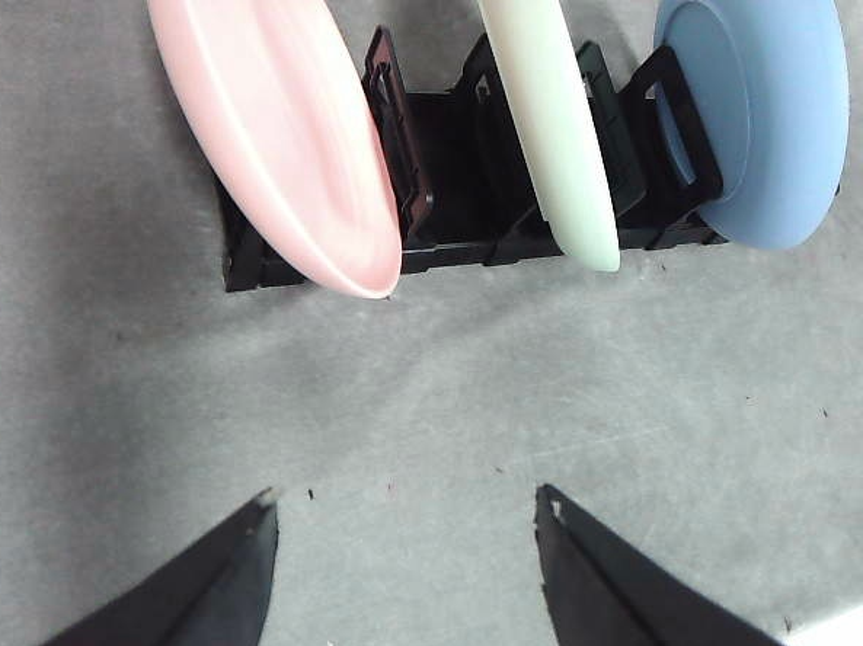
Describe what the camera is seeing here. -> A pink, a pale green and a blue plate stand in a black rack on a grey surface, with two dark gripper fingers at the bottom of the view.
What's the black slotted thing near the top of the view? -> It's a rack with upright dividers for holding dishes.
How far is it, along the gripper's heading, from the fingertips to the pink plate located at (280, 133) in millimetres? -> 220 mm
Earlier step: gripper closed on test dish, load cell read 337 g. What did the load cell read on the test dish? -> 337 g
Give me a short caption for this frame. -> Pastel plates in a rack
Hey, is the green plate located at (552, 118) within 100 mm of your fingertips right now? Yes or no? -> no
